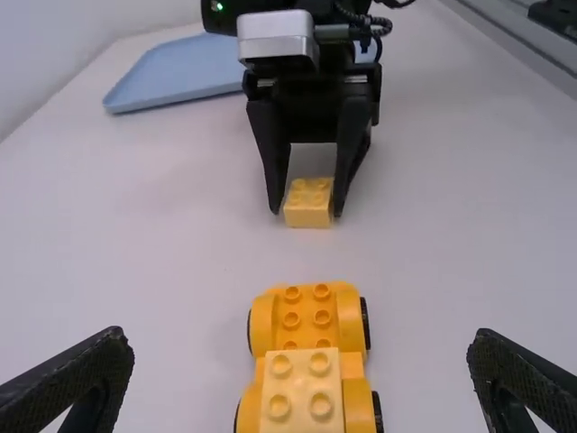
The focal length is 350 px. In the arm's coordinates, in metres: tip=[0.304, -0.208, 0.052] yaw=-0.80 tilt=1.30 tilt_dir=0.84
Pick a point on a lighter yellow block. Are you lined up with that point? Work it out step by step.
Lighter yellow block: at (302, 392)
Where the gripper would land if lowered straight down: (330, 415)
Offset right in the image ≈ -0.011 m
Offset up in the image ≈ 0.010 m
Image right, in the arm's axes = (cos(yaw), sin(yaw)) = (cos(-0.80), sin(-0.80)) = (0.697, -0.717)
Image up, in the arm's axes = (-sin(yaw), cos(yaw)) = (0.717, 0.697)
Move = offset right × image right + offset up × image up = -0.011 × (0.697, -0.717) + 0.010 × (0.717, 0.697) = (0.000, 0.015) m
New position = tip + move = (0.304, -0.208) + (0.000, 0.015) = (0.304, -0.193) m
Length of the move = √(0.000² + 0.015²) = 0.015 m
Lined up (within 0.02 m)? 0.015 < 0.02, so yes
